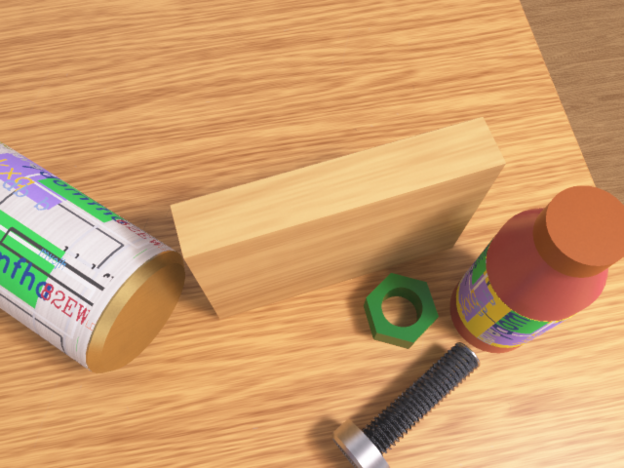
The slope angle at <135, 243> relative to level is 44 deg.
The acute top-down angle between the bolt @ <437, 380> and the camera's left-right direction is 40 deg.
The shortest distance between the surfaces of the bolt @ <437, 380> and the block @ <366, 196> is 0.05 meters.
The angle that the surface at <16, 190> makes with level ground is 23 deg.
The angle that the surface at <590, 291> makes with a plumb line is 22 deg.
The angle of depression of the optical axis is 68 deg.
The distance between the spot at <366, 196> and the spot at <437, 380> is 0.10 meters.
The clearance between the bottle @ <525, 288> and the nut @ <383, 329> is 0.01 meters.
